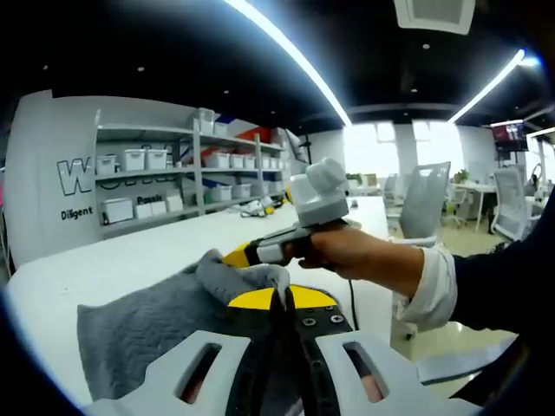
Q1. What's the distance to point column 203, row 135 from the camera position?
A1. around 2495 millimeters

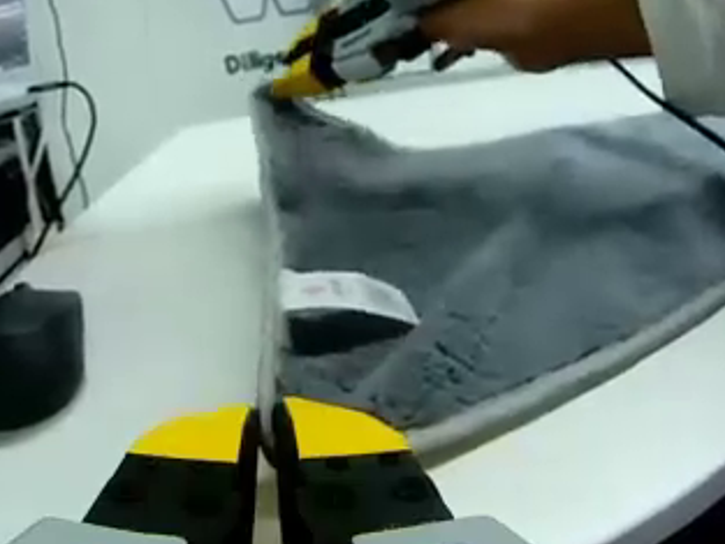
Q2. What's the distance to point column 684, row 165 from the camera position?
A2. around 302 millimeters

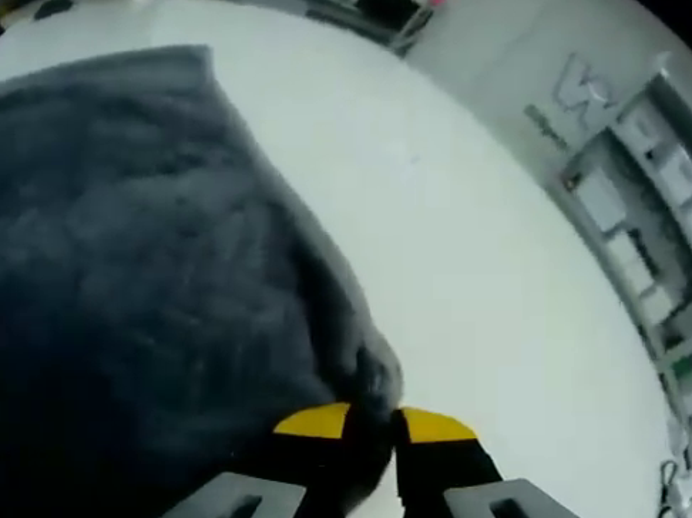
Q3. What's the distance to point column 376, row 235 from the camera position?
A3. around 215 millimeters

